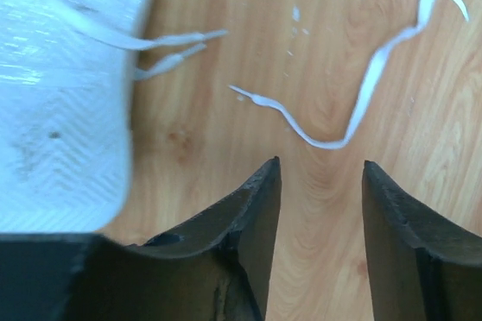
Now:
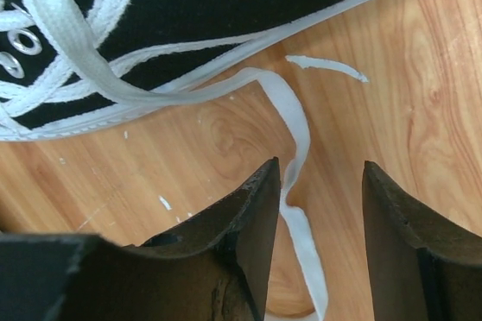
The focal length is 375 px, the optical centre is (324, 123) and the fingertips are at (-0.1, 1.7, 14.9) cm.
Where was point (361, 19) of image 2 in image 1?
out of view
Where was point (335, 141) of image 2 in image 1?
[429, 41]
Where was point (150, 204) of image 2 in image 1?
[285, 8]
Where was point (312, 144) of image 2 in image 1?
[415, 35]
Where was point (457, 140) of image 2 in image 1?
out of view
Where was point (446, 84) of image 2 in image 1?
out of view
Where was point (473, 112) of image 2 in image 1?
out of view
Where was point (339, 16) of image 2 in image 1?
out of view
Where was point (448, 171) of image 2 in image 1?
[471, 96]
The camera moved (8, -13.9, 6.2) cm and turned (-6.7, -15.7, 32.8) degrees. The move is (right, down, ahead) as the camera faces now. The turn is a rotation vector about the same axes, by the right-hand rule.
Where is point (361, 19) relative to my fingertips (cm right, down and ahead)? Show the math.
Match in image 1: out of view, so can't triangulate
Depth ≈ 14.1 cm
Right of the camera = (x - centre x) × depth / focal length = (361 - 324) × 14.1 / 375 = 1.4 cm
Down from the camera = (y - centre y) × depth / focal length = (19 - 123) × 14.1 / 375 = -3.9 cm
From the fingertips = (right, down, depth) - fingertips = (1.4, -3.9, 14.1) - (-0.1, 1.7, 14.9) = (1.5, -5.6, -0.8) cm
Would closing now pinch that exact spot? no
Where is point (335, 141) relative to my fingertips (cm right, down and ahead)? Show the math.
Match in image 1: (429, 41)
Lens distortion: small
Corrected for the turn = (429, 41) rotated by (6.7, 15.7, -32.8) degrees = (466, -98)
Disparity in y = -98 - 141 = -239 px
Pixels from centre = -98 - 123 = -221 px
Depth = (focal length × move down - pixels from centre × move ahead) / disparity = (375 × (-13.9) - (-221) × 6.2) / (-239) = (-5212.5 - (-1370.2)) / (-239) = -3842.3 / (-239) = 16.1 cm
Right of the camera = (x - centre x) × depth / focal length = (335 - 324) × 16.1 / 375 = 0.5 cm
Down from the camera = (y - centre y) × depth / focal length = (141 - 123) × 16.1 / 375 = 0.8 cm
From the fingertips = (right, down, depth) - fingertips = (0.5, 0.8, 16.1) - (-0.1, 1.7, 14.9) = (0.6, -0.9, 1.2) cm
Would closing now pinch that exact spot? maybe
